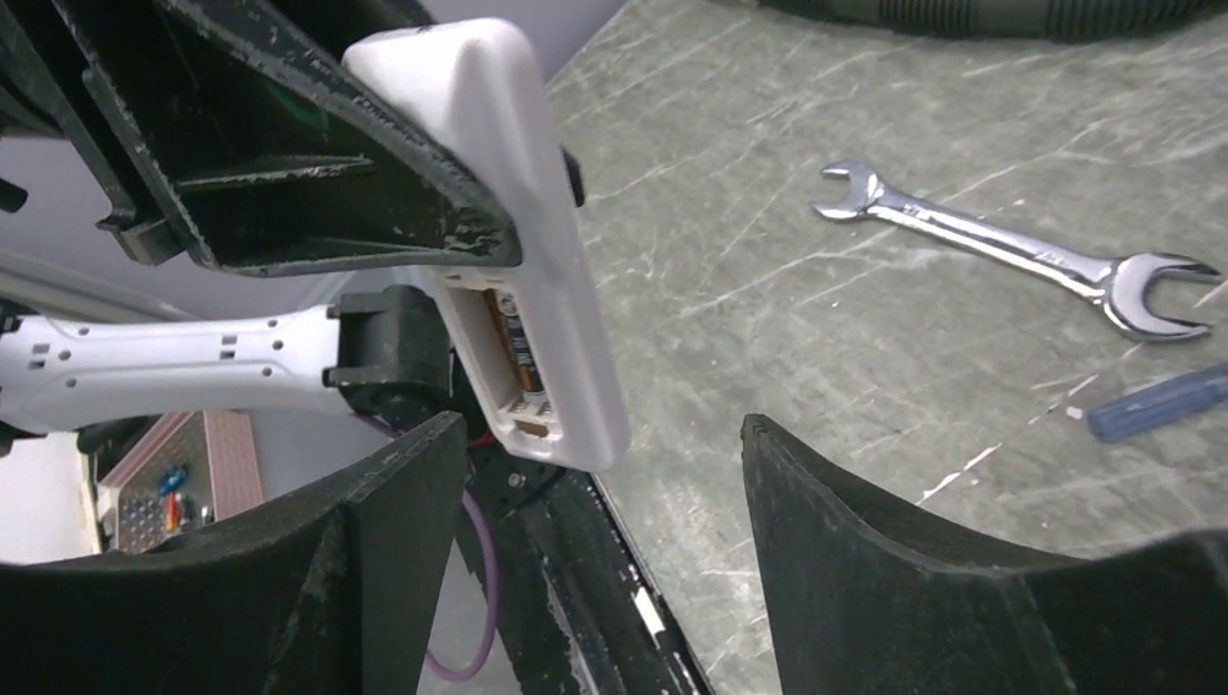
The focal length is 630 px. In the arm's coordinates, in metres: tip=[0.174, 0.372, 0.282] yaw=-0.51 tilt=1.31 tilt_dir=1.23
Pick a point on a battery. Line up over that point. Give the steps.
Battery: pixel (522, 358)
Spot straight below the gripper: (855, 529)
Gap right in the picture ≈ -0.031 m
Gap up in the picture ≈ 0.024 m
Picture right, in the arm's axes = (cos(yaw), sin(yaw)) = (cos(-0.51), sin(-0.51)) = (0.873, -0.488)
Picture up, in the arm's axes = (-sin(yaw), cos(yaw)) = (0.488, 0.873)
Move = gap right × picture right + gap up × picture up = -0.031 × (0.873, -0.488) + 0.024 × (0.488, 0.873) = (-0.015, 0.036) m
Goal = tip + move = (0.174, 0.372) + (-0.015, 0.036) = (0.159, 0.408) m
Length of the move = √((-0.015)² + 0.036²) = 0.039 m
Lined up already (within 0.02 m)? 0.039 ≥ 0.02, so no
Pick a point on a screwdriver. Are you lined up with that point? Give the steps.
Screwdriver: pixel (1191, 391)
Spot straight below the gripper: (855, 529)
Gap right in the picture ≈ 0.164 m
Gap up in the picture ≈ 0.054 m
Picture right, in the arm's axes = (cos(yaw), sin(yaw)) = (cos(-0.51), sin(-0.51)) = (0.873, -0.488)
Picture up, in the arm's axes = (-sin(yaw), cos(yaw)) = (0.488, 0.873)
Move = gap right × picture right + gap up × picture up = 0.164 × (0.873, -0.488) + 0.054 × (0.488, 0.873) = (0.170, -0.033) m
Goal = tip + move = (0.174, 0.372) + (0.170, -0.033) = (0.344, 0.339) m
Length of the move = √(0.170² + (-0.033)²) = 0.173 m
Lined up (within 0.02 m)? 0.173 ≥ 0.02, so no
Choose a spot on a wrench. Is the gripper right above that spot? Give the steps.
Wrench: pixel (1111, 281)
Spot straight below the gripper: (855, 529)
Gap right in the picture ≈ 0.149 m
Gap up in the picture ≈ 0.117 m
Picture right, in the arm's axes = (cos(yaw), sin(yaw)) = (cos(-0.51), sin(-0.51)) = (0.873, -0.488)
Picture up, in the arm's axes = (-sin(yaw), cos(yaw)) = (0.488, 0.873)
Move = gap right × picture right + gap up × picture up = 0.149 × (0.873, -0.488) + 0.117 × (0.488, 0.873) = (0.187, 0.029) m
Goal = tip + move = (0.174, 0.372) + (0.187, 0.029) = (0.361, 0.401) m
Length of the move = √(0.187² + 0.029²) = 0.189 m
Lined up (within 0.02 m)? 0.189 ≥ 0.02, so no
